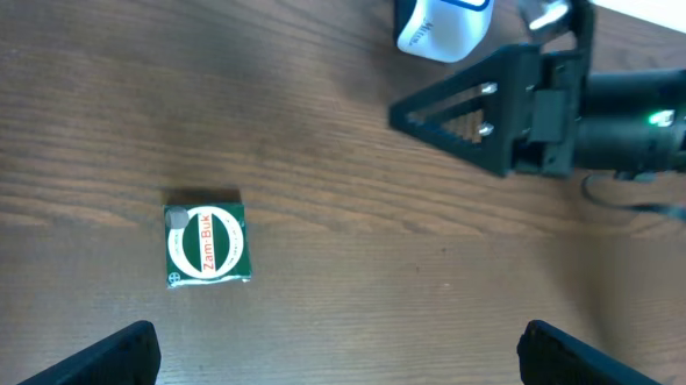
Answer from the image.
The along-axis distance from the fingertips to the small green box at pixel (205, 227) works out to 0.188 m.
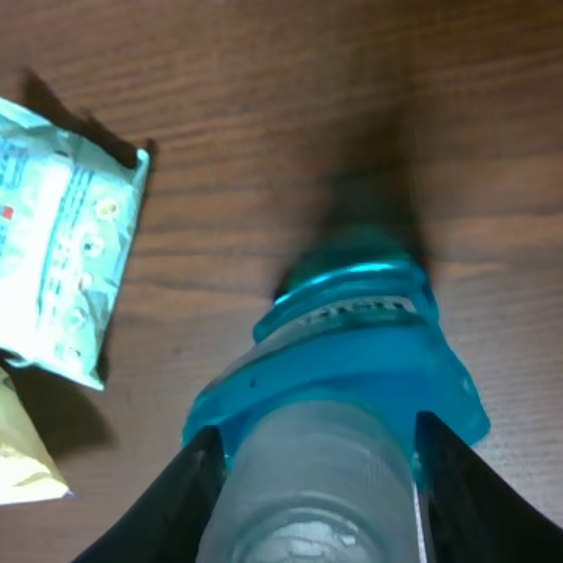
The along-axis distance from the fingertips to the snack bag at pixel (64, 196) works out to 0.146 m.
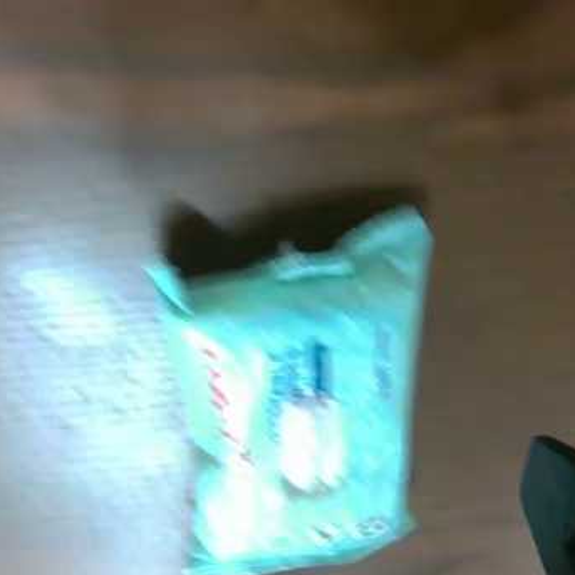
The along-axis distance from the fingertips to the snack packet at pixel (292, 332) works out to 0.057 m.
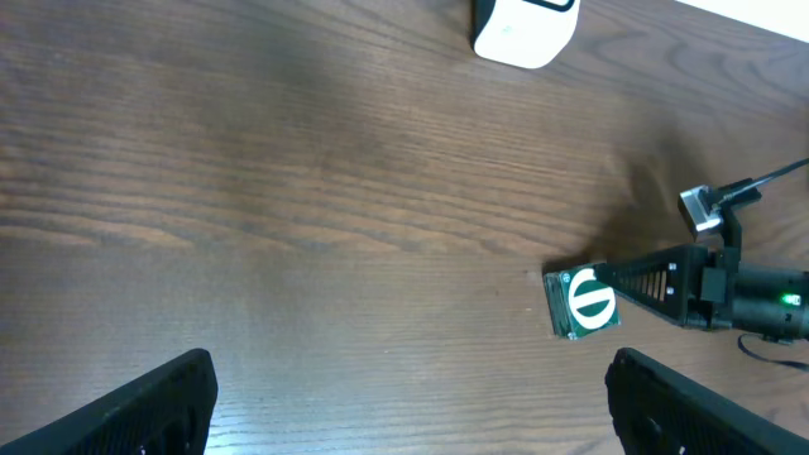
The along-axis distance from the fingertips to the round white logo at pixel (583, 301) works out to 0.244 m.
